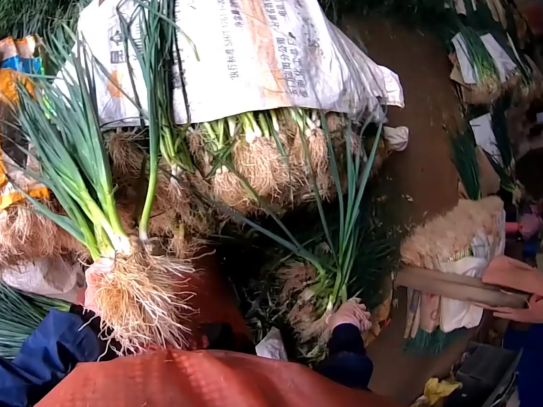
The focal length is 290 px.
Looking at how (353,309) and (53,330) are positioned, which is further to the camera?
(353,309)

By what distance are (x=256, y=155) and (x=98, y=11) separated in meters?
0.531

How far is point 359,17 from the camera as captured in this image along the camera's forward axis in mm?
1727

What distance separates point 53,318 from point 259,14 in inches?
28.01

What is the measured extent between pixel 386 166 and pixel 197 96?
4.770 feet

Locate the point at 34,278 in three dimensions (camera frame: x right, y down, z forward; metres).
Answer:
(-0.899, 0.346, 0.858)

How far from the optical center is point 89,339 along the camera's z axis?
0.934 ft

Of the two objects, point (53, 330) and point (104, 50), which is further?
point (104, 50)

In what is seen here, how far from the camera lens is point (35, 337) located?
0.267 m

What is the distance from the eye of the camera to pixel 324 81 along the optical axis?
2.034ft

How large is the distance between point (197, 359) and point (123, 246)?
18.1 centimetres

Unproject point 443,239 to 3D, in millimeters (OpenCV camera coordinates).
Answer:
(1066, 252, 1560)

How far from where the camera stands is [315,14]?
65.2cm

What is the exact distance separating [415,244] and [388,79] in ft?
4.040

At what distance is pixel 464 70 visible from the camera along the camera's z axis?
85.36 inches

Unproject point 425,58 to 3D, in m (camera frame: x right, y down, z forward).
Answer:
(1.398, -1.112, 2.032)

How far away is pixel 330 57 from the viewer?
0.639 metres

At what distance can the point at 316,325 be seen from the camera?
0.665 metres

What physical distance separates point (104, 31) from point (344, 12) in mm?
1655

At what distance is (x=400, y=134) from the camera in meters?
1.502
